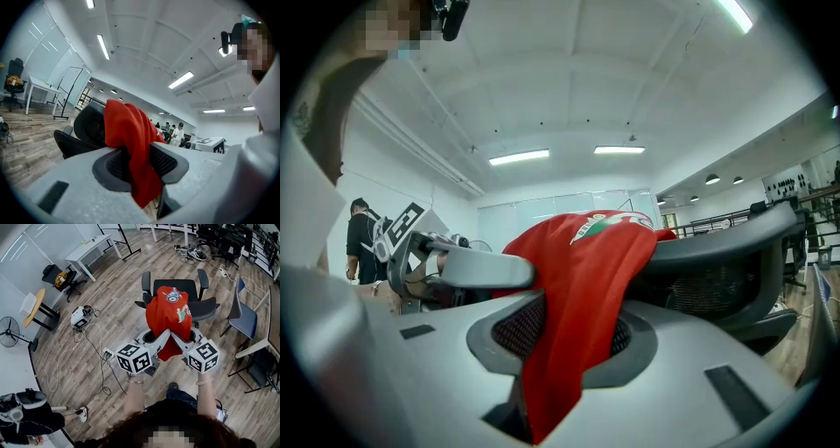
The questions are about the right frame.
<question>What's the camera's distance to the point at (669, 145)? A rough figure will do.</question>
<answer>2.9 m</answer>
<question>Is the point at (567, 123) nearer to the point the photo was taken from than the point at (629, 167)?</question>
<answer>yes</answer>
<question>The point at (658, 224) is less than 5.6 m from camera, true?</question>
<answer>yes</answer>
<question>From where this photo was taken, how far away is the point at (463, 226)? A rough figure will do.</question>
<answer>3.1 m</answer>
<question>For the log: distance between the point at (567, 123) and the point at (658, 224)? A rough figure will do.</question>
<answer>4.1 m</answer>
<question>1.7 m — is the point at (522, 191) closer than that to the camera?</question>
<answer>no</answer>
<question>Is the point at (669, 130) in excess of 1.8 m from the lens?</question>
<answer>yes</answer>
